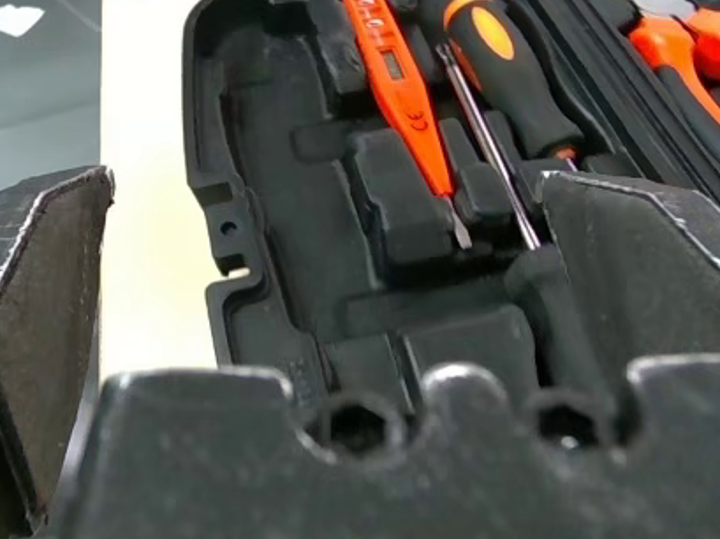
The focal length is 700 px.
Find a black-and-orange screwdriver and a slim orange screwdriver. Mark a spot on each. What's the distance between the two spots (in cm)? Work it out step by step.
Black-and-orange screwdriver: at (493, 53), depth ~ 25.5 cm
Slim orange screwdriver: at (396, 83), depth ~ 25.2 cm
Offset across the image ~ 3.8 cm
Depth offset = 25.5 - 25.2 = 0.3 cm
Distance = sqrt(offset across the image**2 + depth offset**2) = sqrt(3.8**2 + 0.3**2) = 3.8 cm
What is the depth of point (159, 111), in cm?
28.4
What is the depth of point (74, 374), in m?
0.081
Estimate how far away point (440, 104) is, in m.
0.260
